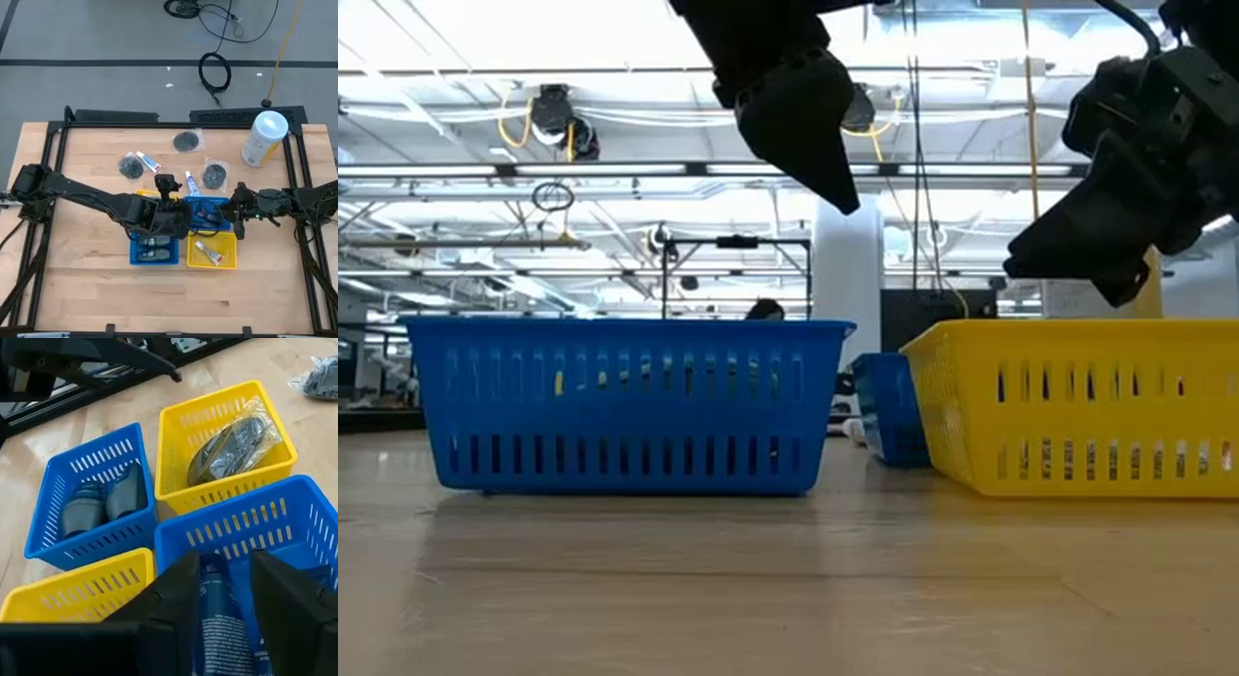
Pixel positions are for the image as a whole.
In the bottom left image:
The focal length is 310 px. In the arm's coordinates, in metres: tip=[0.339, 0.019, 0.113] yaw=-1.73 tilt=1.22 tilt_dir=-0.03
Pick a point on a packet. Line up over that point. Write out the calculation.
Packet: pixel (235, 441)
Going straight down, the gripper lands at: (274, 673)
Error right in the picture ≈ 0.008 m (measured in the arm's xy plane; from this camera angle, the point appears left of the landing spot)
Error up in the picture ≈ 0.183 m
Picture right, in the arm's axes = (cos(yaw), sin(yaw)) = (cos(-1.73), sin(-1.73)) = (-0.159, -0.987)
Picture up, in the arm's axes = (-sin(yaw), cos(yaw)) = (0.987, -0.159)
Move = error right × picture right + error up × picture up = 0.008 × (-0.159, -0.987) + 0.183 × (0.987, -0.159) = (0.179, -0.037) m
New position = tip + move = (0.339, 0.019) + (0.179, -0.037) = (0.518, -0.018) m
Distance to move = √(0.179² + (-0.037)²) = 0.183 m
Lined up before moving (within 0.02 m)? 0.183 ≥ 0.02, so no
